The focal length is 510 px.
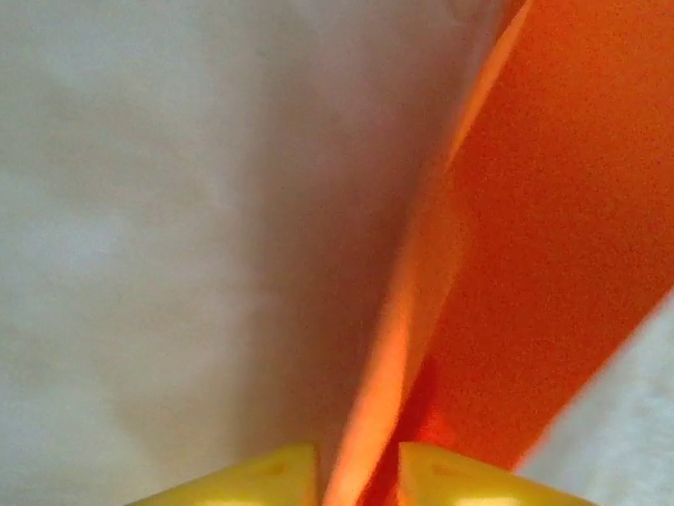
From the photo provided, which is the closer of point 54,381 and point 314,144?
point 54,381

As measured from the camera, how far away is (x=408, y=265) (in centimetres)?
11.9

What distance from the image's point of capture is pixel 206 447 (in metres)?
0.095

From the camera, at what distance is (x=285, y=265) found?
0.321 ft

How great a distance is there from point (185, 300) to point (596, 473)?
9.68 inches

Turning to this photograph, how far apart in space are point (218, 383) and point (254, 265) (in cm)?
2.3

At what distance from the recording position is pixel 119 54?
7.3cm

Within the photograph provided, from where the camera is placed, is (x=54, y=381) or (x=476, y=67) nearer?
(x=54, y=381)

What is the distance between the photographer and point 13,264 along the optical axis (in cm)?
6.9

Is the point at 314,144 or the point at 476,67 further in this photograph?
the point at 476,67

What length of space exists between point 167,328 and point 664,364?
295 mm

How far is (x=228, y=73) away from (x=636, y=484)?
0.346 m

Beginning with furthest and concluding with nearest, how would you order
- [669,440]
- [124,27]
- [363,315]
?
[669,440] > [363,315] > [124,27]

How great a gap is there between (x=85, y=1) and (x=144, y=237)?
0.033m

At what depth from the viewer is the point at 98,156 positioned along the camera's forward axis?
7.3 cm

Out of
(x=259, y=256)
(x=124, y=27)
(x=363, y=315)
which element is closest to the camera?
(x=124, y=27)

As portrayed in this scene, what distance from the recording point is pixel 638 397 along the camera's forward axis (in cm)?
26.1

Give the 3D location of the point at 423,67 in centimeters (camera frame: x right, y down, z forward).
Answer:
(1.9, -4.0, 10.9)

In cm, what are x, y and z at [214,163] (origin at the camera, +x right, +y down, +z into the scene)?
(-2.0, -1.5, 8.5)

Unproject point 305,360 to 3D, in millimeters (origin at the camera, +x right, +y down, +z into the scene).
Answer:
(-7, 23, 106)

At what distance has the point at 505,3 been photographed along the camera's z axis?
122mm

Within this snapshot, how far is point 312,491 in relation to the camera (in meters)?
0.079

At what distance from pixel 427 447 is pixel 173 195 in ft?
0.194
